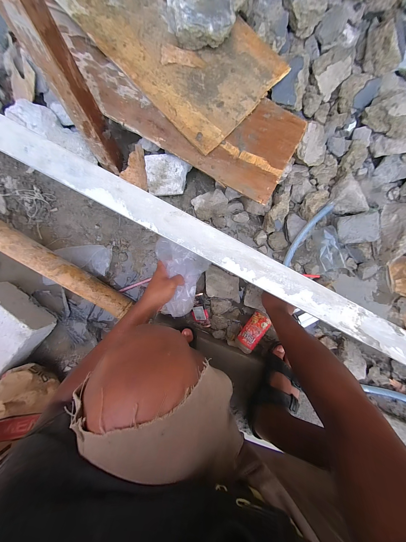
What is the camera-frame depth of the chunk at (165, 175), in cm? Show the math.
Edge pixels: (145, 168), (191, 168)
True span across the view ≈ 12.8 cm
Span in pixels = 191 − 145 = 46 px
Focal length ≈ 190 px
Depth = focal length × true span / span in pixels = 190 × 12.8 / 46 = 52.9 cm
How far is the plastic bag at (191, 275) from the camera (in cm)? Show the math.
Edge pixels: (174, 243), (175, 317)
True span across the view ≈ 16.9 cm
Span in pixels = √((175 − 174)² + (317 − 243)²) = 74 px
Depth = focal length × true span / span in pixels = 190 × 16.9 / 74 = 43.4 cm
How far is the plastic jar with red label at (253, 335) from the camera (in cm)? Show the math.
Edge pixels: (265, 314), (240, 348)
True span across the view ≈ 12.5 cm
Span in pixels = √((265 − 240)² + (348 − 314)²) = 42 px
Depth = focal length × true span / span in pixels = 190 × 12.5 / 42 = 56.5 cm
